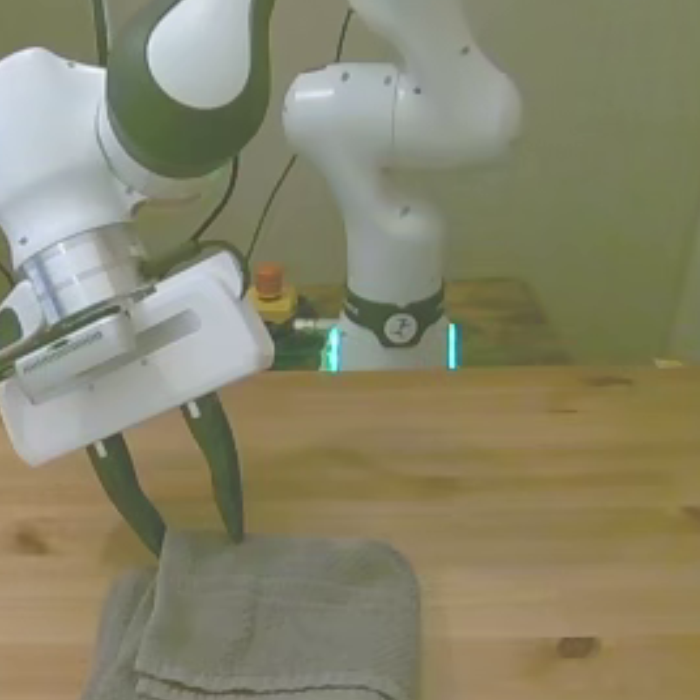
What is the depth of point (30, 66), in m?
0.658
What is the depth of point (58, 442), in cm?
71.4
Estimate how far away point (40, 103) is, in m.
0.655
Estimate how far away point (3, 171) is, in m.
0.655
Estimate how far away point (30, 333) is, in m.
0.684
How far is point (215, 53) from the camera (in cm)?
59.5
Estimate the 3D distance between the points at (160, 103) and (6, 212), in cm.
13.8
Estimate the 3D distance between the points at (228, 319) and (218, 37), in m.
0.166
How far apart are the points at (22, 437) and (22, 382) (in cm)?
3.9
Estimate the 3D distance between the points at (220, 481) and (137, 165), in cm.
21.0
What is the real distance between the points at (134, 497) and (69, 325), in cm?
12.8
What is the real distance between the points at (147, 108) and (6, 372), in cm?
21.3
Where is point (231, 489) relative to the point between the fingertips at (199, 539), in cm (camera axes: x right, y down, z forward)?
2.2, -3.5, -2.6
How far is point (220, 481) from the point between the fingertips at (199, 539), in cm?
5.2
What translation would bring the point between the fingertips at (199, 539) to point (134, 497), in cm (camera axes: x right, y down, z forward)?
-4.6, -2.9, 0.3
